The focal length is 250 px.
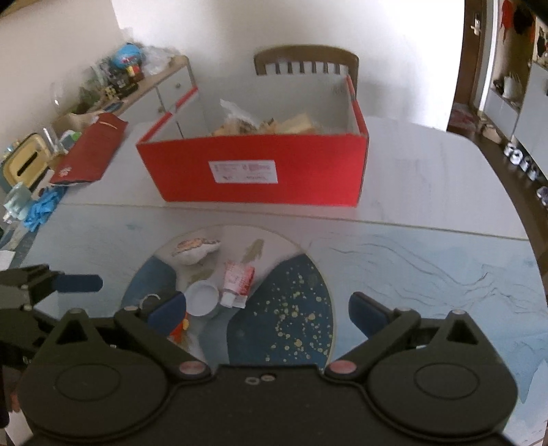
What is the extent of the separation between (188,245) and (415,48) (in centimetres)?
116.6

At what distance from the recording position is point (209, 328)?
0.236 metres

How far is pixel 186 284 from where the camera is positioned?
0.271 metres

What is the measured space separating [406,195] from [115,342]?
0.351 m

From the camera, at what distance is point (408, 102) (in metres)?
0.948

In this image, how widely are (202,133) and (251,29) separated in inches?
30.99

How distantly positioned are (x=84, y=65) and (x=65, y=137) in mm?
424

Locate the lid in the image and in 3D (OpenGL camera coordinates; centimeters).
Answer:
(201, 296), at (-7.2, -6.6, -25.7)

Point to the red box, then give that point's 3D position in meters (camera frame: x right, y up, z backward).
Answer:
(260,168), at (-0.010, 0.074, -0.280)

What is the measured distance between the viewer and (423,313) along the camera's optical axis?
0.699 ft

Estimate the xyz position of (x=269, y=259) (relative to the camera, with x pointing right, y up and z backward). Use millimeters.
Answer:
(0, -28, -279)

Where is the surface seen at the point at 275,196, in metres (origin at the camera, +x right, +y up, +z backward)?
(0.008, 0.047, -0.317)

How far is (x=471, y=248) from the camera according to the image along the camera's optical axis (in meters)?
0.245

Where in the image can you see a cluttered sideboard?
(137, 82)

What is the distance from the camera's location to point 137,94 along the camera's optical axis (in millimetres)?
754

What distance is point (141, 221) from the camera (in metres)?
0.346

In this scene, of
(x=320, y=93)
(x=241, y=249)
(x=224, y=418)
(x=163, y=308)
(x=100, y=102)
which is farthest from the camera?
(x=100, y=102)

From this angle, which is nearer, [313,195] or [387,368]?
[387,368]

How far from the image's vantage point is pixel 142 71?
903 mm

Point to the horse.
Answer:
(179, 330)

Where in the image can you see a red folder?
[90,151]

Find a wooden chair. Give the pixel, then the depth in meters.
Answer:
[306, 54], 0.869 meters

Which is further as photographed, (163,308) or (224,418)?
(163,308)
